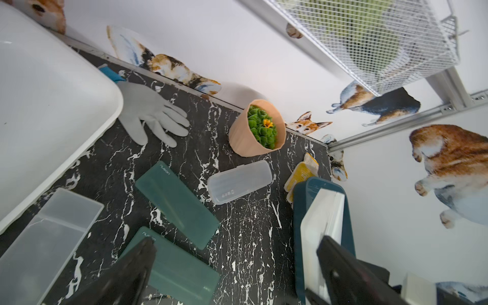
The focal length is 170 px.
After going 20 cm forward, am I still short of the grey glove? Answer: yes
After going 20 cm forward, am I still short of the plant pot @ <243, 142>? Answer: yes
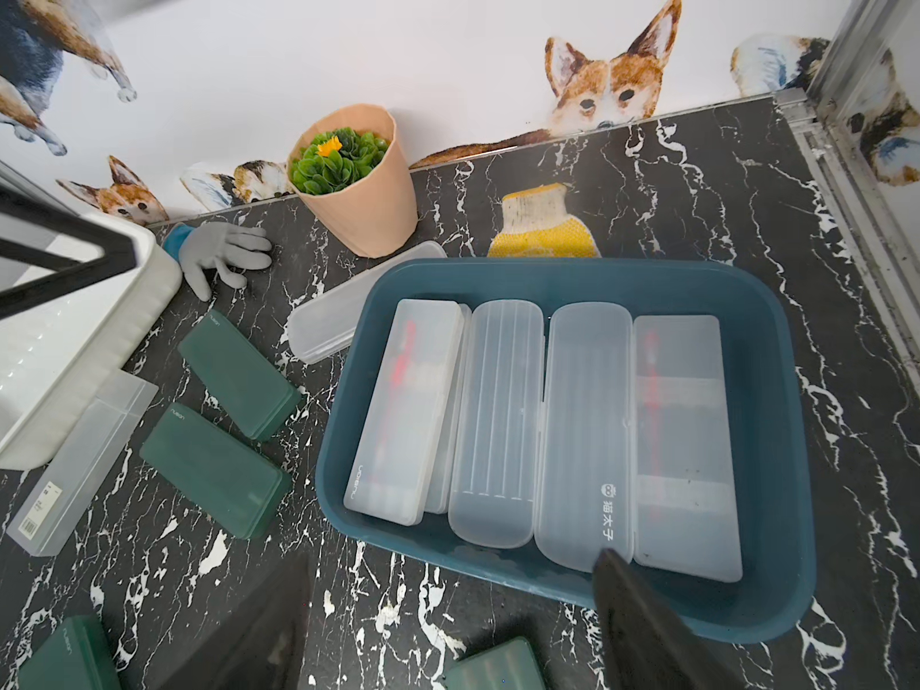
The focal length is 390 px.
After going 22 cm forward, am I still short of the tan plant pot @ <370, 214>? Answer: yes
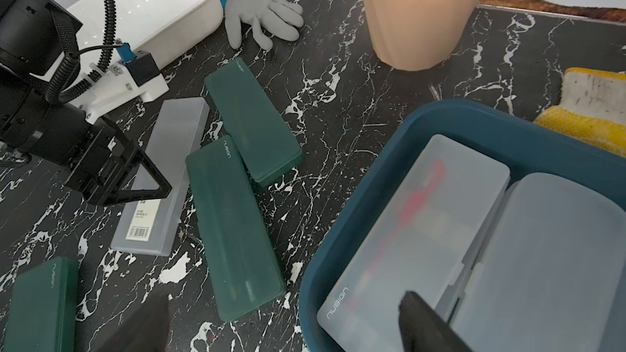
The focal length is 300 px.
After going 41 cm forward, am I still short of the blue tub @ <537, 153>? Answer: no
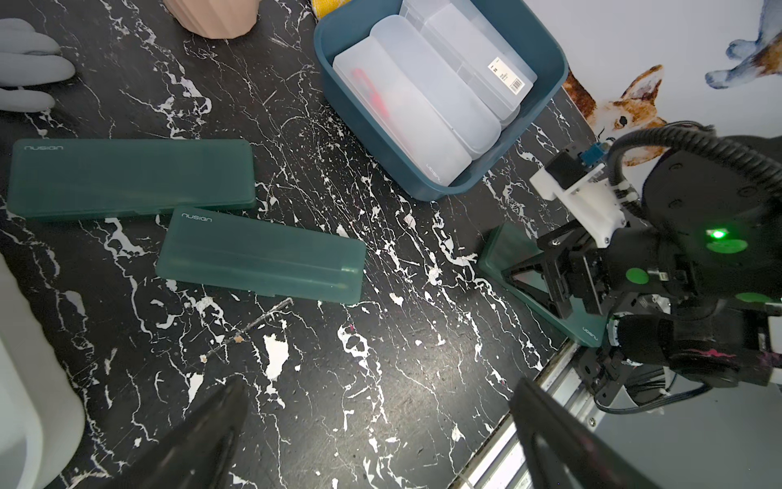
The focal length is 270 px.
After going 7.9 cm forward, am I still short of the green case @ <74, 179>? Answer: yes
